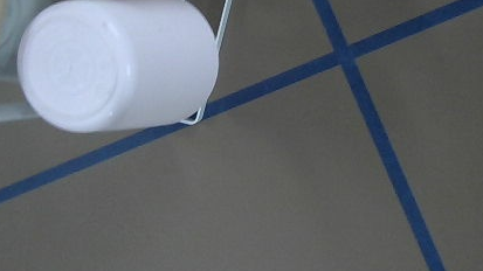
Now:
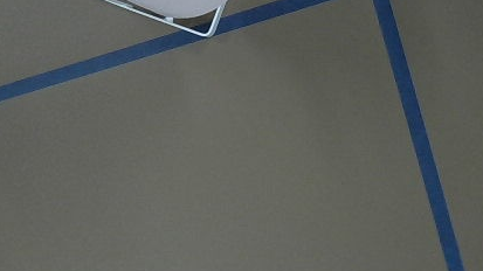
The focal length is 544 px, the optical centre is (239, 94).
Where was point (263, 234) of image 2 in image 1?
out of view
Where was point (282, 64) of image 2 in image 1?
[267, 142]
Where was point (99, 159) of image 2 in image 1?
[110, 242]
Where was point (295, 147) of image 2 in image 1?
[287, 218]
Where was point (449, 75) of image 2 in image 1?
[424, 139]
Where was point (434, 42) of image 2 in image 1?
[406, 109]
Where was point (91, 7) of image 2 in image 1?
hidden
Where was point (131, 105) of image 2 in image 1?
[133, 191]
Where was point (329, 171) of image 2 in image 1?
[321, 237]
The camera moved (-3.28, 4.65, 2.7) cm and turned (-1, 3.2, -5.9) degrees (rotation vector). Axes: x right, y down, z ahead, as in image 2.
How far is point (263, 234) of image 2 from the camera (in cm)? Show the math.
Same point in image 1: out of view, so can't triangulate
Depth by eye ≈ 36.1 cm
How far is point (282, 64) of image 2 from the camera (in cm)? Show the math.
Same point in image 1: (267, 142)
Lens distortion: small
With the camera's turn undone = (267, 142) rotated by (1, -3.2, 5.9) degrees = (232, 133)
Disparity in y = 133 - 64 = 69 px
Pixels from centre = 133 - 94 = 39 px
Depth = (focal length · move down - pixels from centre · move ahead) / disparity = (544 · 4.65 - 39 · 2.7) / 69 = (2529.6 - 105.3) / 69 = 2424.3 / 69 = 35.1 cm
